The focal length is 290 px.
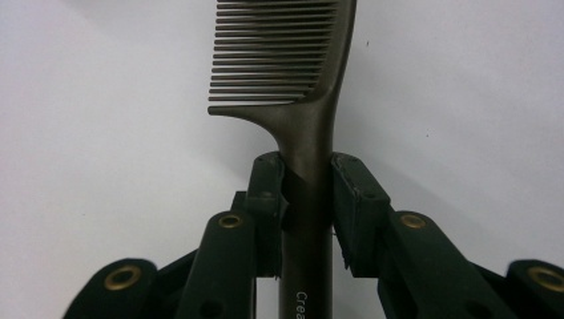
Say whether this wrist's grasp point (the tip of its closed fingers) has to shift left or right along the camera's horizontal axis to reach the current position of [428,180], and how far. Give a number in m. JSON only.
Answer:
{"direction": "right", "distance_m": 0.062}

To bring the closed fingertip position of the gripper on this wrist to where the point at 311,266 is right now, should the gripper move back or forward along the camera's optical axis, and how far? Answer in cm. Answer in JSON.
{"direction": "back", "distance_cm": 3.2}

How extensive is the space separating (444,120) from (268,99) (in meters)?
0.106

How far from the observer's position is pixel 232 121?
0.153m

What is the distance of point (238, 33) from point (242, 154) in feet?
0.246

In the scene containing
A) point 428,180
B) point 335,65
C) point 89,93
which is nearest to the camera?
point 335,65

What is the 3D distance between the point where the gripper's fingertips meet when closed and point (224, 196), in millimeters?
52

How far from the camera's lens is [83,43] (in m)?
0.172

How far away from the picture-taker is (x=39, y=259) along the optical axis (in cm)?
14.8

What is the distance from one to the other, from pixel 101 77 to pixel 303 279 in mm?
162

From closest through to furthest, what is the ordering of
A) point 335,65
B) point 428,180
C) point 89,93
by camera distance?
point 335,65 → point 428,180 → point 89,93

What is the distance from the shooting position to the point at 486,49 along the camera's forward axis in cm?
14.9

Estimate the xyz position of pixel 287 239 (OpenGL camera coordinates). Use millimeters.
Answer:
(2, -23, -82)

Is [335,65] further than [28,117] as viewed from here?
No

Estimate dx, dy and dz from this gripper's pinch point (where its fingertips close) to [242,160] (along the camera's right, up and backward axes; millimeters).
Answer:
(-29, 6, -36)

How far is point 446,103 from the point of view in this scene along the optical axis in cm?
14.5

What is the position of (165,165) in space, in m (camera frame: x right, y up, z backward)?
(-0.061, -0.003, -0.152)

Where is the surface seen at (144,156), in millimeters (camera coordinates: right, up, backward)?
(-73, 2, -154)

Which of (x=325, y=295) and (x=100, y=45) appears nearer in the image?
(x=325, y=295)

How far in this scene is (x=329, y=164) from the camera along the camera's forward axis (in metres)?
0.083

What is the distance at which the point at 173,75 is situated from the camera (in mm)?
162

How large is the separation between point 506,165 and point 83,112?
224 millimetres

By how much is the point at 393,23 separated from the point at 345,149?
0.250 feet

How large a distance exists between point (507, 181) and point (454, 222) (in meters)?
0.033

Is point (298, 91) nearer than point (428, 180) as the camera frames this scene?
Yes

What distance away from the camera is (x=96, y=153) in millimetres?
157

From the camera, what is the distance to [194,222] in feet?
0.473
